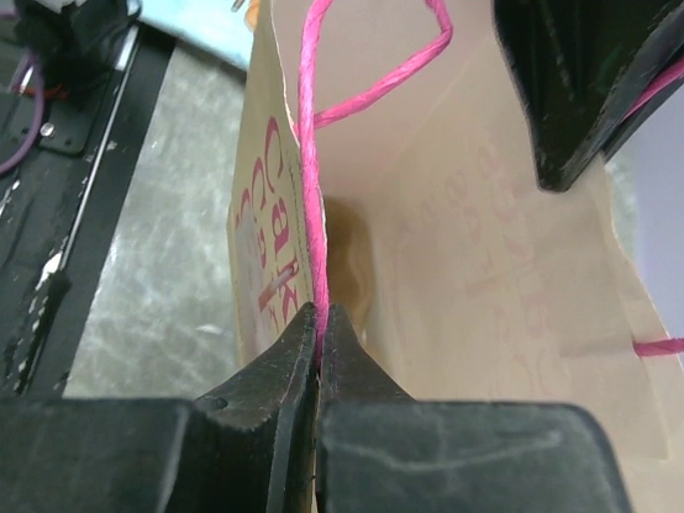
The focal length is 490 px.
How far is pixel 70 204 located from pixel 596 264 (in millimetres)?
482

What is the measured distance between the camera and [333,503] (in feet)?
0.10

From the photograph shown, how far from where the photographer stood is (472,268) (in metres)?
0.29

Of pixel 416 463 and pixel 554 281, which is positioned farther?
pixel 554 281

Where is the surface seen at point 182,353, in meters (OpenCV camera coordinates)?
(-0.161, 0.097, 0.486)

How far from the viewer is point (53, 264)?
0.47 m

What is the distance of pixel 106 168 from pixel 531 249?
0.45 meters

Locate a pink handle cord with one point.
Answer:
(306,148)

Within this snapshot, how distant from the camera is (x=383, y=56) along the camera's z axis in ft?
0.89

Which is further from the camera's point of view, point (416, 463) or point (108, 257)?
point (108, 257)

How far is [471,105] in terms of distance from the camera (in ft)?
0.91

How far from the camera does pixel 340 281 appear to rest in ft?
1.46

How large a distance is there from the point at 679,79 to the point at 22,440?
0.19 meters

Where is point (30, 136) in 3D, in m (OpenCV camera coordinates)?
(-0.309, -0.119, 0.475)

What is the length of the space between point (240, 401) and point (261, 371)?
15 mm

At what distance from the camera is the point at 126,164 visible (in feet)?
1.70

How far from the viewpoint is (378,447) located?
0.104 feet

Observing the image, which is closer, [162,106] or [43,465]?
[43,465]
